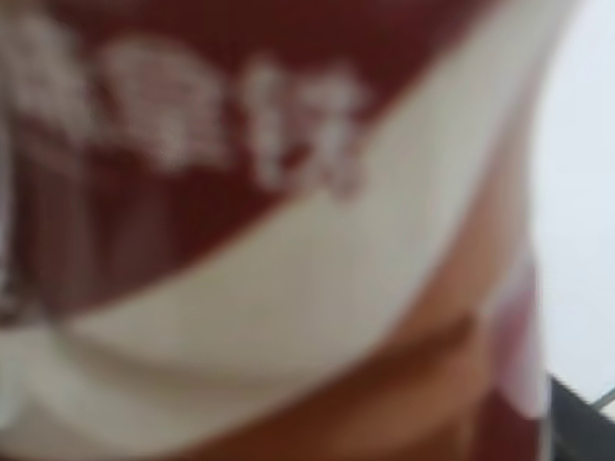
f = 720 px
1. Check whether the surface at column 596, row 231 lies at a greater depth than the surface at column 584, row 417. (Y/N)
Y
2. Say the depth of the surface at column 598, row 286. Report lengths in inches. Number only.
13.4
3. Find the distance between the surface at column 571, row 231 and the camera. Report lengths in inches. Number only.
13.7
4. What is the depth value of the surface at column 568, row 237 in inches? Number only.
13.7
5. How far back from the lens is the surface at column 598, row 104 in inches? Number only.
14.1
